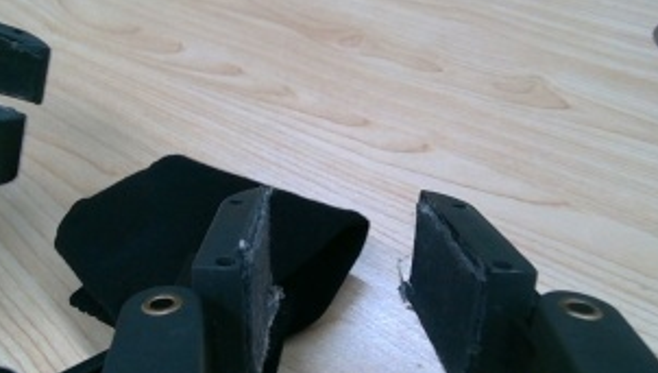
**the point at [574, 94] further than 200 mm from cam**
yes

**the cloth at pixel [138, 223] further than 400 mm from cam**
no

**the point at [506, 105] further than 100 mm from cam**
yes

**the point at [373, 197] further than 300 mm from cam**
no

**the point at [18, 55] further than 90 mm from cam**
yes

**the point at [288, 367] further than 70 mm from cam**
yes

